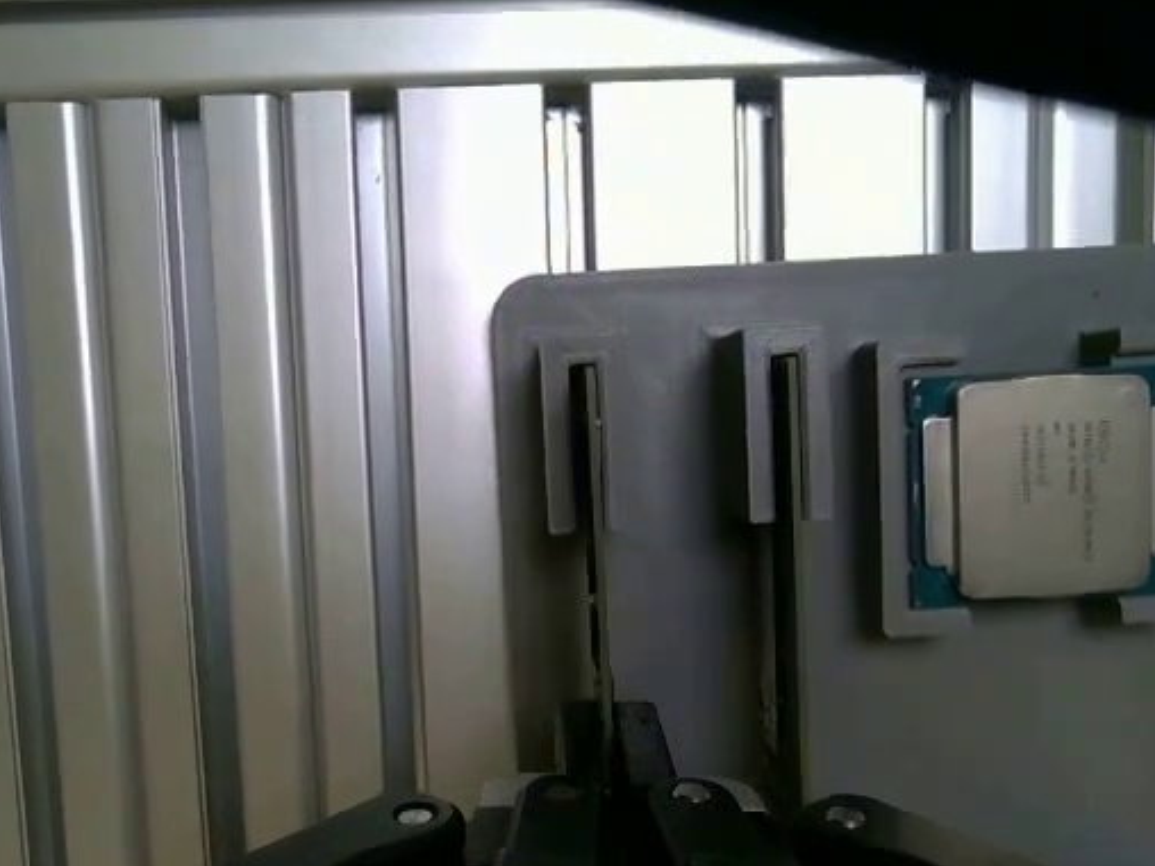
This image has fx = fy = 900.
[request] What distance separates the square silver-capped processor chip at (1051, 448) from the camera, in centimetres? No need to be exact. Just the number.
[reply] 17
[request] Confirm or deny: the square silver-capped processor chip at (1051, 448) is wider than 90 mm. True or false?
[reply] False
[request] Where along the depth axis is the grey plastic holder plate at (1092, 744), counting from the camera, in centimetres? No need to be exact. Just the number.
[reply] 19
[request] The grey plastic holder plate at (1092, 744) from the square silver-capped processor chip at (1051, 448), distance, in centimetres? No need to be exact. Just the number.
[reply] 7
